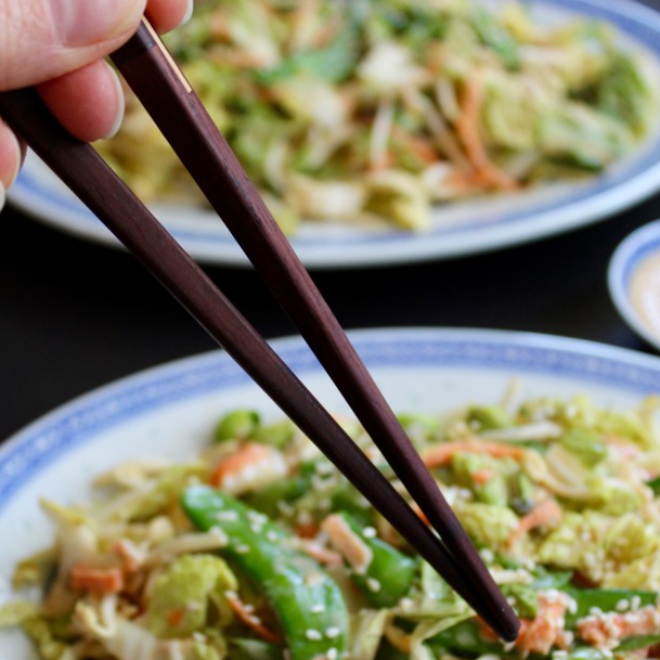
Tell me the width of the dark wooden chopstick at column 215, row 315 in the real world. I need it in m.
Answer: Approx. 0.007 m
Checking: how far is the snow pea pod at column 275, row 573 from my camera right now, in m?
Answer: Approx. 0.433 m
